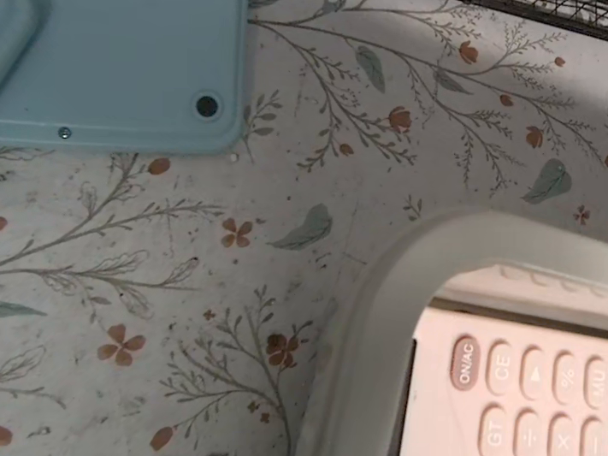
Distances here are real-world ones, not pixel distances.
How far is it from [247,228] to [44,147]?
0.076m

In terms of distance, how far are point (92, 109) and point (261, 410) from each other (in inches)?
4.95

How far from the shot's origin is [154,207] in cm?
25.7

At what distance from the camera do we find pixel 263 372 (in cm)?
26.0

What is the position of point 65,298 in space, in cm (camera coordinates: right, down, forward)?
(-8.0, 2.2, 25.1)

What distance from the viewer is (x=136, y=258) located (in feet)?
0.838

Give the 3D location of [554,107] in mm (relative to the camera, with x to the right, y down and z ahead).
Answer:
(136, -61, 292)

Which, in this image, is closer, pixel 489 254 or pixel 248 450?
pixel 489 254

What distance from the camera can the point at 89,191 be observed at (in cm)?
25.4

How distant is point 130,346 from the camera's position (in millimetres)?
253

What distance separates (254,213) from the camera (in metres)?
0.263

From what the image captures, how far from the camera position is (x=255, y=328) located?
0.852 feet

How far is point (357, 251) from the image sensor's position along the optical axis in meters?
0.269

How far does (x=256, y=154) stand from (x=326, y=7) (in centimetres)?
7.3

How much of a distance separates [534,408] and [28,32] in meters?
0.214

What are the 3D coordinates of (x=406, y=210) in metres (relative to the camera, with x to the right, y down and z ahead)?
(0.049, -0.008, 0.274)

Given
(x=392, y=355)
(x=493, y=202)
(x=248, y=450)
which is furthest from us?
(x=493, y=202)

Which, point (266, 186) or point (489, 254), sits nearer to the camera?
point (489, 254)

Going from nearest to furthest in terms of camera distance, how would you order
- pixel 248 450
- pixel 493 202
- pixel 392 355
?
1. pixel 392 355
2. pixel 248 450
3. pixel 493 202

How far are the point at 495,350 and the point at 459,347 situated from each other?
0.014 metres

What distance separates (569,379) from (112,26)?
0.209m

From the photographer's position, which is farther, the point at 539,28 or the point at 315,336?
the point at 539,28

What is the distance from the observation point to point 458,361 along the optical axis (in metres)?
0.194
